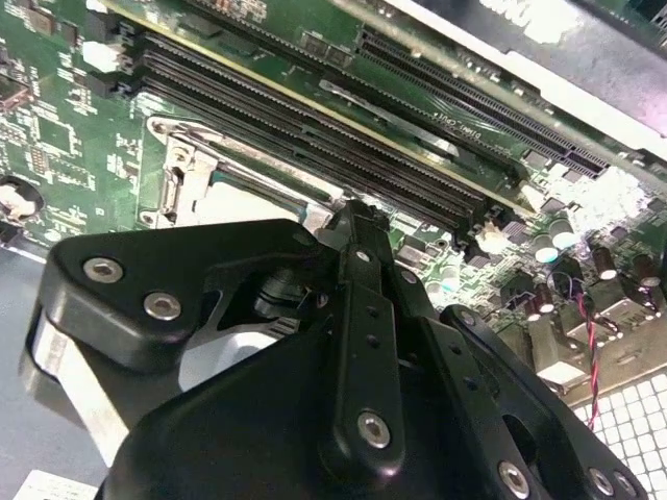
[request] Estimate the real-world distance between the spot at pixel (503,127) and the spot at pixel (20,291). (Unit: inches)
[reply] 9.8 inches
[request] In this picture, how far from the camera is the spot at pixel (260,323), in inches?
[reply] 4.1 inches
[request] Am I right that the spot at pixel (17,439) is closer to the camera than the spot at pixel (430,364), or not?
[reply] nope
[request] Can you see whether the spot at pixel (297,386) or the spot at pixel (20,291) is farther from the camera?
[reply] the spot at pixel (20,291)
